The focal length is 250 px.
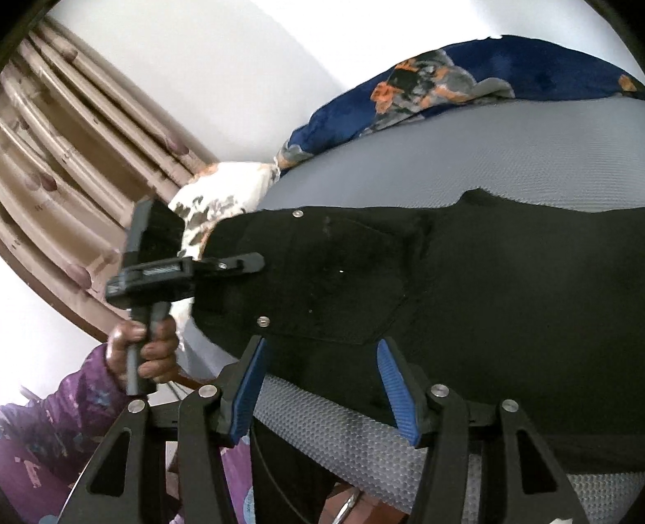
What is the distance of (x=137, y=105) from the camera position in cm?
66.1

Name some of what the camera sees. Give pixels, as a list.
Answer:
- black studded fabric pants [467, 293]
- grey textured mattress [529, 161]

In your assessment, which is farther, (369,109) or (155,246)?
(369,109)

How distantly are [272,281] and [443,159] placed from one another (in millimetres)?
297

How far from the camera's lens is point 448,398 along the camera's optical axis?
6.5cm

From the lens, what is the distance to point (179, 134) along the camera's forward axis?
860 mm

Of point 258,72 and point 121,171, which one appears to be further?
point 121,171

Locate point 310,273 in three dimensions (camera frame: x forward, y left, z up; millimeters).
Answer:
(237, 11, -11)

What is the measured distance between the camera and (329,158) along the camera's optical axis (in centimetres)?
58.3

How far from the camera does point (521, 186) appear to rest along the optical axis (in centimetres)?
21.1

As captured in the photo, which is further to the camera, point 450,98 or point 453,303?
point 450,98

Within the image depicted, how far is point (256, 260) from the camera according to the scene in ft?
0.766

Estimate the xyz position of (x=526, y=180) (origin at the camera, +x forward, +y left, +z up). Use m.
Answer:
(0.210, -0.234, 0.096)

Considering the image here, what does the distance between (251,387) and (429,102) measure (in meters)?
0.514

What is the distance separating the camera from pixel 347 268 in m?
0.237

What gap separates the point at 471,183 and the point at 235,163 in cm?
78.9

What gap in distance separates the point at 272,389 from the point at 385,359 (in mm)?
211

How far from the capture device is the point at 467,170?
280 millimetres
